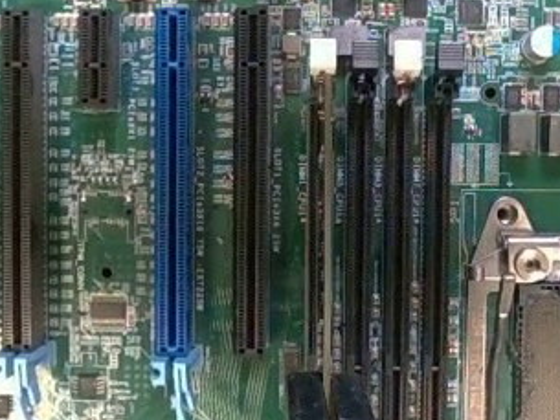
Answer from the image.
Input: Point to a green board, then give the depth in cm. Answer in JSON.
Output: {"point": [120, 351], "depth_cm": 20}
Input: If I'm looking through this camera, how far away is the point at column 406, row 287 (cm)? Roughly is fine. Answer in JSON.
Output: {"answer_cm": 19}
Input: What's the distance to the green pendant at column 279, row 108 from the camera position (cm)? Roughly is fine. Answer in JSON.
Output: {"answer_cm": null}
